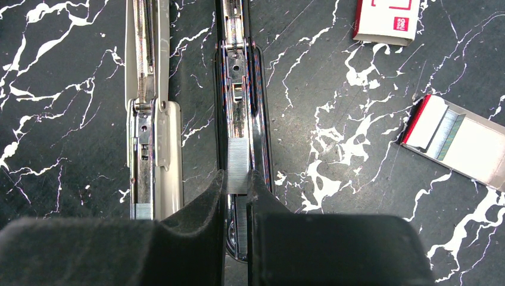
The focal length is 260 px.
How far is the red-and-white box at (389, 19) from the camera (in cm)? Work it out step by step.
Real size: about 4.0 cm
Edges: (356, 16), (416, 23)
Size in the image = sqrt((416 - 356)^2 + (23 - 16)^2) = 60 px
Distance from the camera = focal length * real size / size in the image = 260 * 4.0 / 60 = 17.3 cm
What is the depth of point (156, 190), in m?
0.172
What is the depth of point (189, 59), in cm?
19.6
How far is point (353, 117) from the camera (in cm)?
18.8
